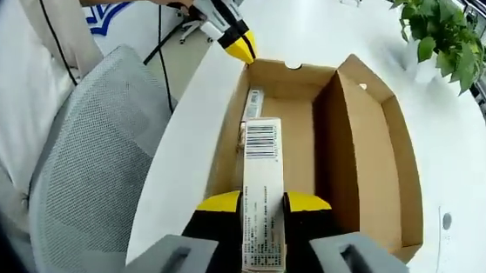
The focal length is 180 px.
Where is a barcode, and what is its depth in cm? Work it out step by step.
Position in the image: (260, 136)
Edge pixels: (246, 141), (275, 141)
Apparent span = 275 − 246 = 29 px
True span ≈ 2.2 cm
Distance from the camera = focal length × true span / apparent span = 180 × 2.2 / 29 = 13.7 cm
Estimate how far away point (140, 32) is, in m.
1.365
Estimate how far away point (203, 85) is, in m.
0.376
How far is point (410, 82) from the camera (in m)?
0.423
